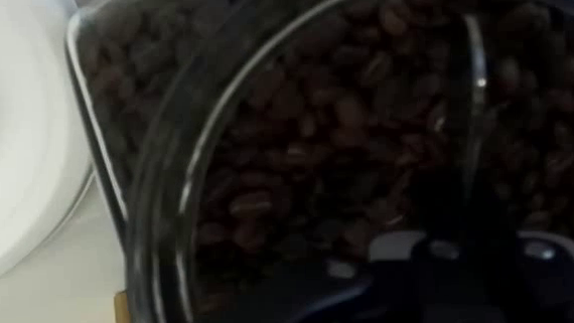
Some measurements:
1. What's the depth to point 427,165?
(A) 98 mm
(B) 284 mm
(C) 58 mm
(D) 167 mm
(D) 167 mm
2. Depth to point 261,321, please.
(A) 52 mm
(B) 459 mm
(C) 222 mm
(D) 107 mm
(D) 107 mm
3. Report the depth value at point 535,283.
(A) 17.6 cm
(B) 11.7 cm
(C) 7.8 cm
(B) 11.7 cm
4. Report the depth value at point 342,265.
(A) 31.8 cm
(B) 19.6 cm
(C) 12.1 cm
(C) 12.1 cm
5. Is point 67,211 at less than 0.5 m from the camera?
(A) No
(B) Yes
(B) Yes
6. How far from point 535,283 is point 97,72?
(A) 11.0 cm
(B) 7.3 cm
(A) 11.0 cm
